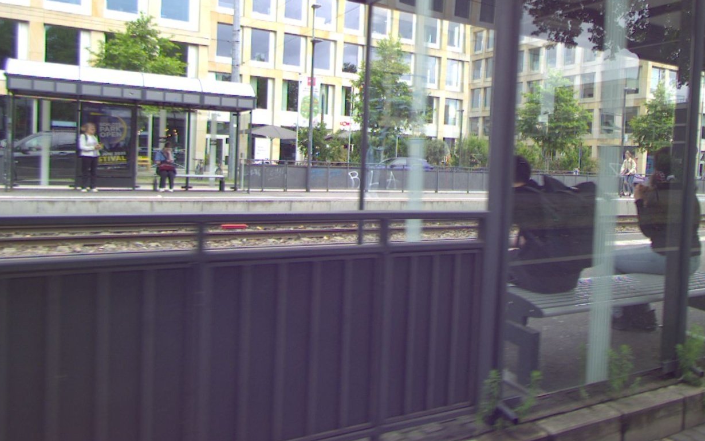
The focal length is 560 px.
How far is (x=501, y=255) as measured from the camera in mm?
2562

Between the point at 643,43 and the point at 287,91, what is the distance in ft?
167

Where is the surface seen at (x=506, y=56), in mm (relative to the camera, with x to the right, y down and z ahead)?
(677, -688, 2385)

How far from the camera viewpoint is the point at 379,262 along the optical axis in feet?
19.4

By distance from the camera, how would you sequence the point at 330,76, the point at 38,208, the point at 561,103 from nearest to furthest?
the point at 38,208, the point at 561,103, the point at 330,76

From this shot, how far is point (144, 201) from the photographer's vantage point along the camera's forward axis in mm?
12016

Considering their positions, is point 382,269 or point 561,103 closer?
point 382,269

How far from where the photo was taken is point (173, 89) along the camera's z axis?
1433 centimetres

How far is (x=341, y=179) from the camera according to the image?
1869cm

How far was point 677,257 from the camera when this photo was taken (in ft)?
10.1

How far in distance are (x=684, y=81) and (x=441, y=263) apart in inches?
132

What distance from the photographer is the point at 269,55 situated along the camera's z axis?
46.3 metres

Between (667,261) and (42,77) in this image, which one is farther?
(42,77)

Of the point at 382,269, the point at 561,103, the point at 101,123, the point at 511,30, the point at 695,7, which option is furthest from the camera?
the point at 561,103

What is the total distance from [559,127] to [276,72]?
23.3 meters

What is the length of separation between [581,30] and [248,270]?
3700 mm

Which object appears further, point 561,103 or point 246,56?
point 246,56

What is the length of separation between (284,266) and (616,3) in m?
3.69

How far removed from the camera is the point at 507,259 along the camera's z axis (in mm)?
2683

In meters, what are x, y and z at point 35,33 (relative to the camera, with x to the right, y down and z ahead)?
(-16.23, -9.30, 29.87)

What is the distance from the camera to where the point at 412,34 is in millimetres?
3159

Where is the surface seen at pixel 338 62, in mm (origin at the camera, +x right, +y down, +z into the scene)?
(-1227, -13306, 48773)

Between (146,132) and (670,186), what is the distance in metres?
33.1
